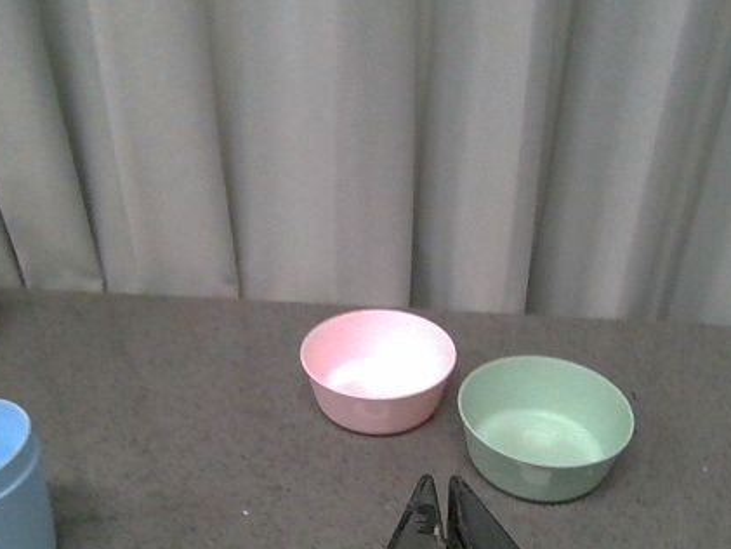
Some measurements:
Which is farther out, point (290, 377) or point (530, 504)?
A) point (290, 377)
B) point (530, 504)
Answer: A
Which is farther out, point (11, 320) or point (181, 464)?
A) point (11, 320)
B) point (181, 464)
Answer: A
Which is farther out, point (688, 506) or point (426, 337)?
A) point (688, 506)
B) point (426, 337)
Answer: B
